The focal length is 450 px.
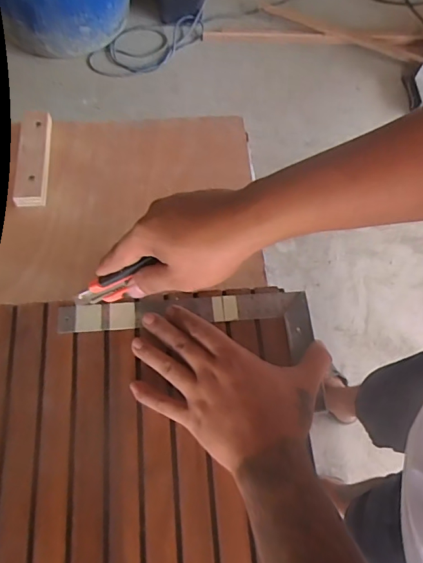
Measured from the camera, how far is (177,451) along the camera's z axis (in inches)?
15.78

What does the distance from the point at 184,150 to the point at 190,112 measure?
56.51 inches

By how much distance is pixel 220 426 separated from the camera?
37.3 centimetres

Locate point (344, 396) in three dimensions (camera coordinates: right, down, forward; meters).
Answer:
(0.363, 0.314, 1.224)

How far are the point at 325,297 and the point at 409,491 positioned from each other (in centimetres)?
100.5

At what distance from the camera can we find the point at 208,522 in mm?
384

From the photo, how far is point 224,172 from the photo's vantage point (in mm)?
585

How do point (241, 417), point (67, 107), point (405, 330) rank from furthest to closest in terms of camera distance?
1. point (67, 107)
2. point (405, 330)
3. point (241, 417)

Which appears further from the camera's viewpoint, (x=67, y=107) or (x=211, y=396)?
(x=67, y=107)

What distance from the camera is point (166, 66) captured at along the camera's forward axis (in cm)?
187.1

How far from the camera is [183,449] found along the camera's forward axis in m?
0.401

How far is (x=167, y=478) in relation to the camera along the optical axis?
0.395m

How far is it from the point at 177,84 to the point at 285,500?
1.867 m

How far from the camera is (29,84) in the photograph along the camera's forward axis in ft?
5.711

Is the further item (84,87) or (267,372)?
(84,87)

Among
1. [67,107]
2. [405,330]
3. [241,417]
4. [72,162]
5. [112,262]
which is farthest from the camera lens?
[67,107]

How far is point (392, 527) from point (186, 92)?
177.8 cm

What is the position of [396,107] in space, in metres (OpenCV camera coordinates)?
(0.752, -0.708, 1.820)

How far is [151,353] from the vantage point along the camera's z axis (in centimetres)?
41.9

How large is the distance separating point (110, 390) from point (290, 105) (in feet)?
5.646

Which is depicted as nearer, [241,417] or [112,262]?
[241,417]

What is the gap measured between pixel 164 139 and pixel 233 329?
296 mm

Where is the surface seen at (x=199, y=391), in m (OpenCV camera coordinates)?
(-0.010, 0.097, 0.393)
